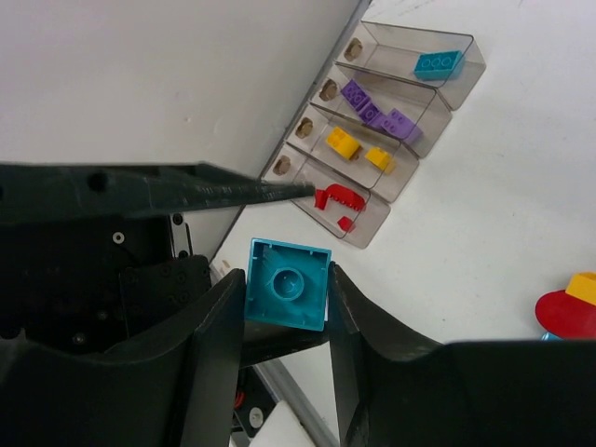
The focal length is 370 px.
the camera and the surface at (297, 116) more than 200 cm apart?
nope
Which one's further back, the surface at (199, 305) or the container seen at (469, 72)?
container seen at (469, 72)
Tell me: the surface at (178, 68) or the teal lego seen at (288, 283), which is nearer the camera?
teal lego seen at (288, 283)
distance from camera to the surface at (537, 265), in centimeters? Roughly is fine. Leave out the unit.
39
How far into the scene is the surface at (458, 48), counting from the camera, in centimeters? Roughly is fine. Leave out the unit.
50
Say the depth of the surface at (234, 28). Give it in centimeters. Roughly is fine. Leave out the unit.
68
